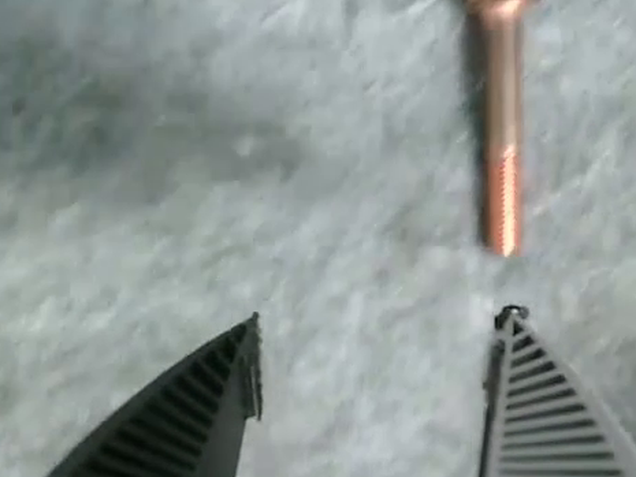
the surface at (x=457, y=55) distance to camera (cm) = 17
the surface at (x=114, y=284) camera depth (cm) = 17
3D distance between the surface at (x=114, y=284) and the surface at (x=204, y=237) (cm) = 3
